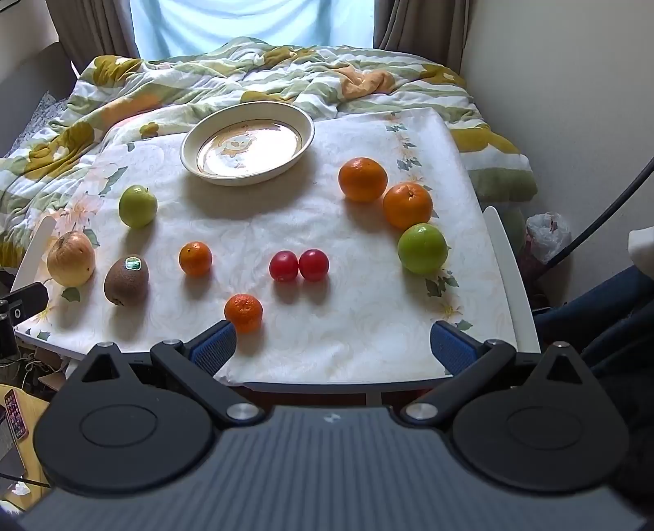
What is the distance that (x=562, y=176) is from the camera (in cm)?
66.2

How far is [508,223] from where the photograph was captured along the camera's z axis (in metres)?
0.64

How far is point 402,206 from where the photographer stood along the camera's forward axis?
32.1 cm

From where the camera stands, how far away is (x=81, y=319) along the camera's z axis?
0.27 metres

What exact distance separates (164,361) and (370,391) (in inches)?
7.84

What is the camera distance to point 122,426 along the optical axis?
43 mm

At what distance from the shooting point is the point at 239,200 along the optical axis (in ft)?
1.21

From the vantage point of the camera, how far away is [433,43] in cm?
118.0

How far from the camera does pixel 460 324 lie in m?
0.28

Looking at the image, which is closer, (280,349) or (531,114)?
(280,349)

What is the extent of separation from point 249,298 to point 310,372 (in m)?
0.09

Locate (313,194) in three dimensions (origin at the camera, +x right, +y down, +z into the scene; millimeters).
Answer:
(-21, -70, 375)

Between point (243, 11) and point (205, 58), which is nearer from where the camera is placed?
point (205, 58)

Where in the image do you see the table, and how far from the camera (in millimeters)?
(367, 326), 281 millimeters

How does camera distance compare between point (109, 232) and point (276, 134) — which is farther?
point (276, 134)

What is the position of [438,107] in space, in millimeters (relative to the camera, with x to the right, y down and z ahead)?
(334, -447, 832)

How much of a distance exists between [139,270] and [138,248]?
6.7 cm

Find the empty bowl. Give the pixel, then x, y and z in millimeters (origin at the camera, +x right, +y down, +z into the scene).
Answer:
(247, 144), at (-124, -160, 428)

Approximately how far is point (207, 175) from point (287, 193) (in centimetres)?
10.4
